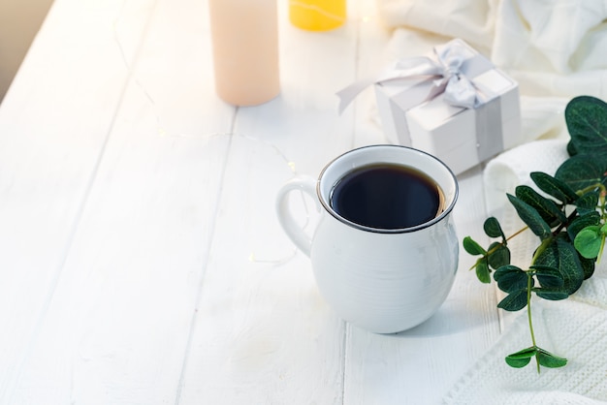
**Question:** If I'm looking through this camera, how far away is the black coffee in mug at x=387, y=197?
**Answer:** Estimated at 29.3 in.

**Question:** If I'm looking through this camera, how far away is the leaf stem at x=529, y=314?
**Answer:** Estimated at 28.7 in.

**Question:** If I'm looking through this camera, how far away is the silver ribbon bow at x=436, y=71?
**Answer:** Estimated at 35.5 in.

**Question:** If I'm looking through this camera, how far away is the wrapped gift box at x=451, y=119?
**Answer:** Estimated at 34.5 in.

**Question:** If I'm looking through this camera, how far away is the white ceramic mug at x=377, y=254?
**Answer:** Estimated at 28.2 in.

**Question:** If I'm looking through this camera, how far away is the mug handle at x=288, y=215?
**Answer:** Estimated at 30.5 in.

